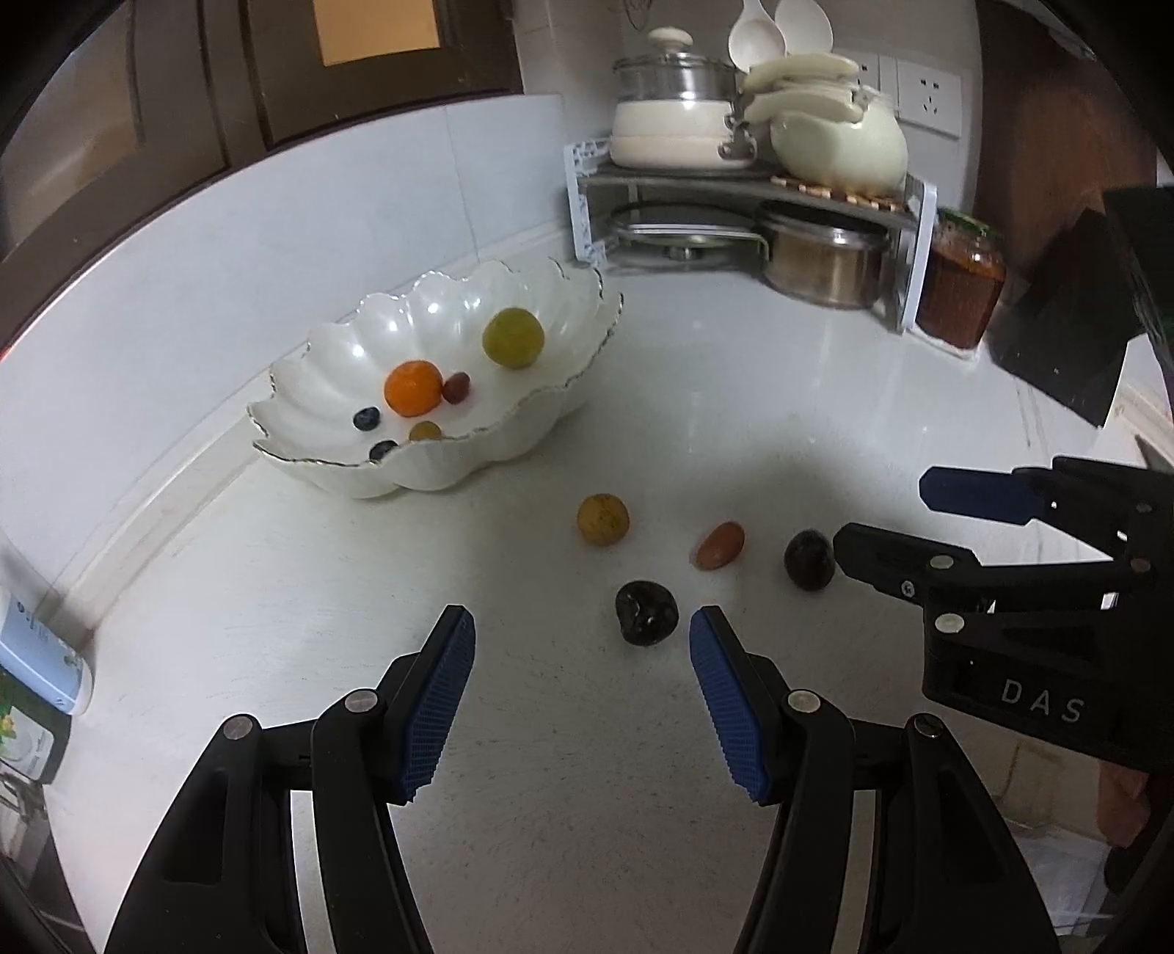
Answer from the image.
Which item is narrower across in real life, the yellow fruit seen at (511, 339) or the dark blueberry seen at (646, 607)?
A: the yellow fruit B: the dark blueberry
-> B
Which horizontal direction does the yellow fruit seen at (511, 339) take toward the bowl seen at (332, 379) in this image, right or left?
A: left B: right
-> A
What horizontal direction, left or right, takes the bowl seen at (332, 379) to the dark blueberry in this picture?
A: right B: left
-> A
